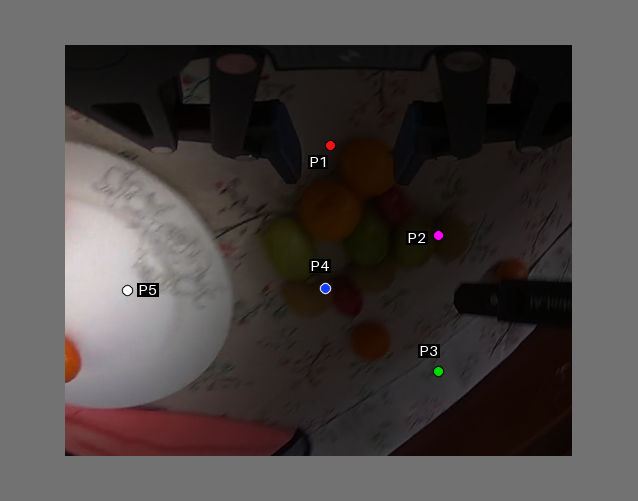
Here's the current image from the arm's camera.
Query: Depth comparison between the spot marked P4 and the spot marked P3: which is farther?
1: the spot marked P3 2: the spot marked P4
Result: 1
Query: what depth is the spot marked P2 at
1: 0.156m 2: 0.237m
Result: 2
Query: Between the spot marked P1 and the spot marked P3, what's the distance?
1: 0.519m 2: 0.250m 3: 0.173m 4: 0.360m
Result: 2
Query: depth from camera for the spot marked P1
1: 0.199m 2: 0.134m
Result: 1
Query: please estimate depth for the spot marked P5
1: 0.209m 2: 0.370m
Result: 1
